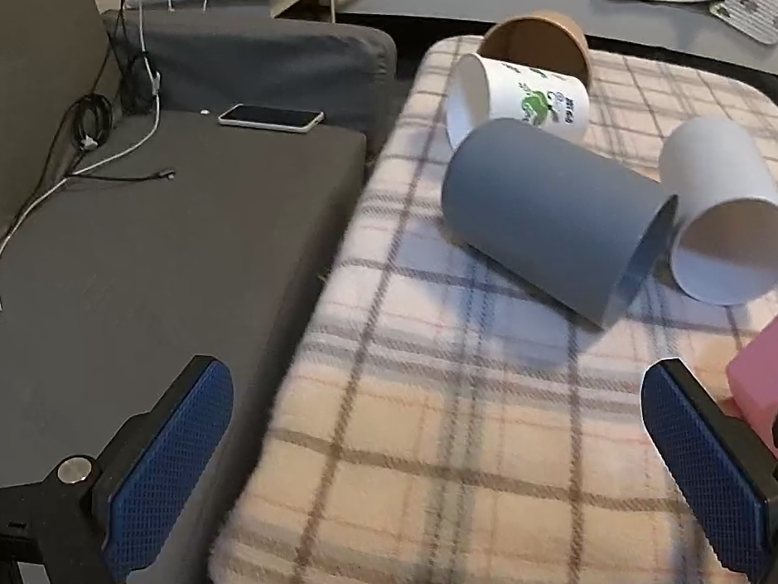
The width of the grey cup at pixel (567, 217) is 6.6cm.
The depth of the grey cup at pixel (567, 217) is 21.0cm.
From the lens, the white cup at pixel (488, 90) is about 29.9cm away.
